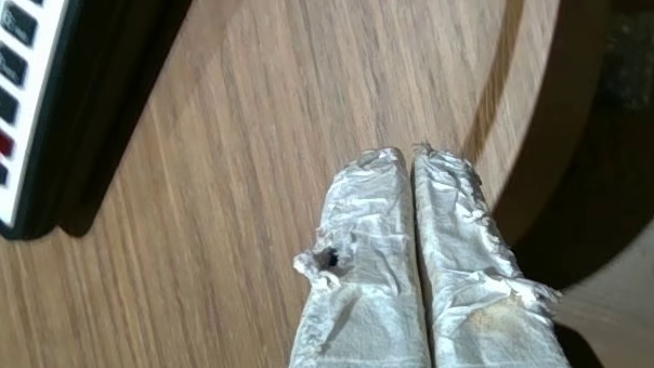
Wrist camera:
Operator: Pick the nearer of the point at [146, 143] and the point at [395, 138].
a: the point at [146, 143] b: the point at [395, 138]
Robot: b
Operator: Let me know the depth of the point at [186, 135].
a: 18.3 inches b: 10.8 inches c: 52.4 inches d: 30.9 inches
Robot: b
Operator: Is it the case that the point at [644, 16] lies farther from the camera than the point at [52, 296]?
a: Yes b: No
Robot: a
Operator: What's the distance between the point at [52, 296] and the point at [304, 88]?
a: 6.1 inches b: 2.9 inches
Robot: a
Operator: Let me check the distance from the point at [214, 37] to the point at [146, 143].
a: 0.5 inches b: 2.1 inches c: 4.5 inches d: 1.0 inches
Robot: b
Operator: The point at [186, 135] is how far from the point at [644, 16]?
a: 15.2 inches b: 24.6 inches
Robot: b
